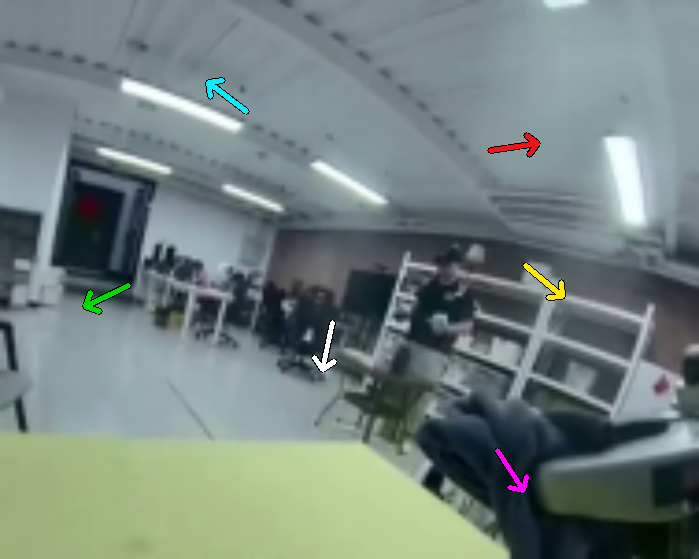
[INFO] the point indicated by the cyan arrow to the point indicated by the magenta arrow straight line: 4.23 m
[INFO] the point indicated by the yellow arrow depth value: 3.71 m
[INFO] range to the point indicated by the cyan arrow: 3.47 m
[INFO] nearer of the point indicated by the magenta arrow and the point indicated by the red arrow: The point indicated by the magenta arrow
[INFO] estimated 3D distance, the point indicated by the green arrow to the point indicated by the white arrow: 3.84 m
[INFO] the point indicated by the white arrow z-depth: 5.11 m
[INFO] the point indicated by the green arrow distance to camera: 4.46 m
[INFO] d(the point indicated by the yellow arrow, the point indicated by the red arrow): 1.52 m
